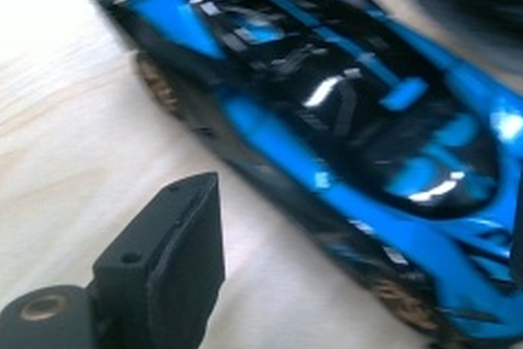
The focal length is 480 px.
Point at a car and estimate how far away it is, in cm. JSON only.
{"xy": [378, 135], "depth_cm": 11.9}
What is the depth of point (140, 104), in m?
0.15
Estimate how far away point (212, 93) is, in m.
0.12
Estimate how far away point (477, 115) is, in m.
0.12
